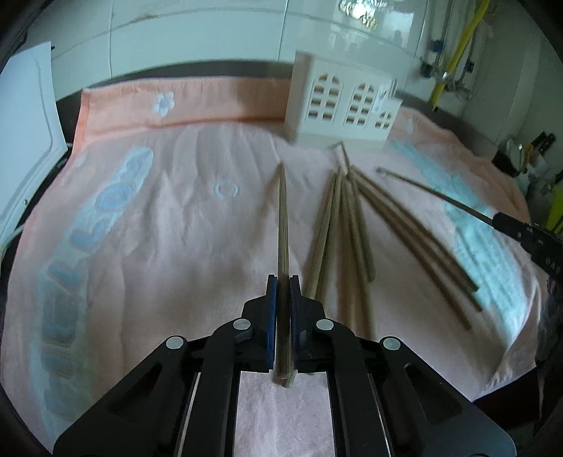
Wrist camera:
| the white holder at 338,105 observed depth (inches) | 10.7 |
| the pink towel at 183,225 depth (inches) | 7.1 |
| depth at pixel 123,345 (inches) | 4.0 |
| more remote of pixel 164,293 and pixel 375,95 | pixel 375,95 |
